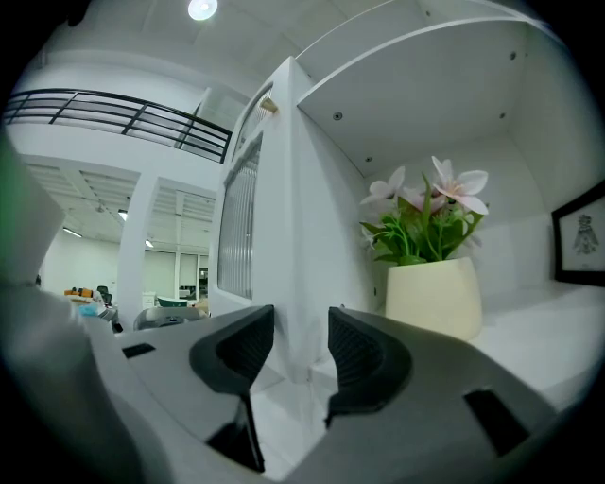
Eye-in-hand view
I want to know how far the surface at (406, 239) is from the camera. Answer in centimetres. It's roughly 14.2 centimetres from the lens.
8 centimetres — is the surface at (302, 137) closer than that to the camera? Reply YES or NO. NO
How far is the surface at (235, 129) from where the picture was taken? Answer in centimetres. I'd say 38.1 centimetres.
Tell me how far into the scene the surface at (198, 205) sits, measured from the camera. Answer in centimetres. 193.7 centimetres from the camera.
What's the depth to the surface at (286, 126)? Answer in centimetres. 14.5 centimetres.
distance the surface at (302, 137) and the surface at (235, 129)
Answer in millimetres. Around 397 millimetres, point to point.
